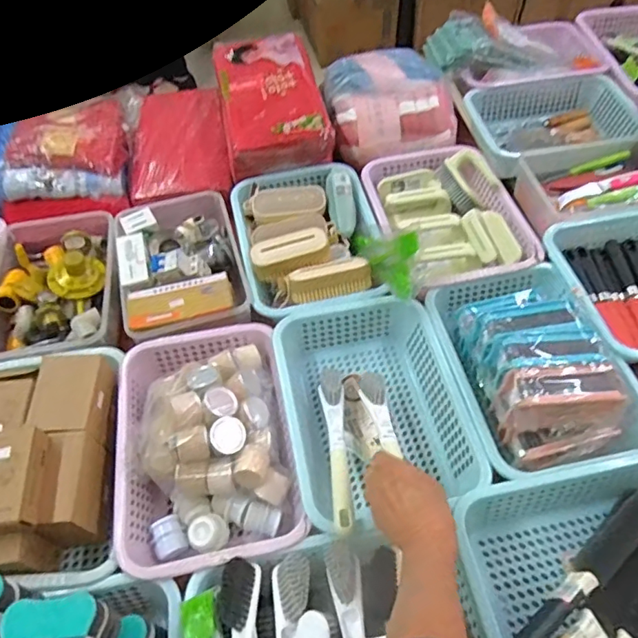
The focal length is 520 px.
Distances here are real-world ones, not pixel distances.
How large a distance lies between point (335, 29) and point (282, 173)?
1497 millimetres

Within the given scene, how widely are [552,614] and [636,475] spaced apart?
216 millimetres

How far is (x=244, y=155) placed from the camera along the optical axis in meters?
0.884

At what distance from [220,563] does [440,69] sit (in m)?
1.014

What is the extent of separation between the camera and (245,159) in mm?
889

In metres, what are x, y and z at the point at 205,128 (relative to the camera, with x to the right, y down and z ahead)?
(-0.224, -0.376, 1.018)

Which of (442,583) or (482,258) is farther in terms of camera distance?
(482,258)

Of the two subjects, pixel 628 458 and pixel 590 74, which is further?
pixel 590 74

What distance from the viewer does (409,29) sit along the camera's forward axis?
2256mm

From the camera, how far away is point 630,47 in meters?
1.179

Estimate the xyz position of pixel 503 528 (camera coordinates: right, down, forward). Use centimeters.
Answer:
(22.5, 25.6, 62.9)

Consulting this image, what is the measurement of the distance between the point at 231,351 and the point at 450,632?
456 millimetres

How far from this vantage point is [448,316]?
2.594ft

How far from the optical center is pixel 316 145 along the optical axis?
89.2 centimetres

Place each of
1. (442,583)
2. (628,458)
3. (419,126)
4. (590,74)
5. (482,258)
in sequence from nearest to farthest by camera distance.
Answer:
(442,583)
(628,458)
(482,258)
(419,126)
(590,74)

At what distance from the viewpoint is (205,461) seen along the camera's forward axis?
0.620 meters

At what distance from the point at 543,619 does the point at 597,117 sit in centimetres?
105.0

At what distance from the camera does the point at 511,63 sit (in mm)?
1096

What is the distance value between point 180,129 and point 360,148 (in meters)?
0.362

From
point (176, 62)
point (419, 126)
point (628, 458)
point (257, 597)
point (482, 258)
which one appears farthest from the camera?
point (176, 62)

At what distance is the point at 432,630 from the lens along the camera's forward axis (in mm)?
367

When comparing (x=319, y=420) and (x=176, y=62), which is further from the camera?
(x=176, y=62)

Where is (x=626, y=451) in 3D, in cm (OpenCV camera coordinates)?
(37.9, 16.3, 63.5)
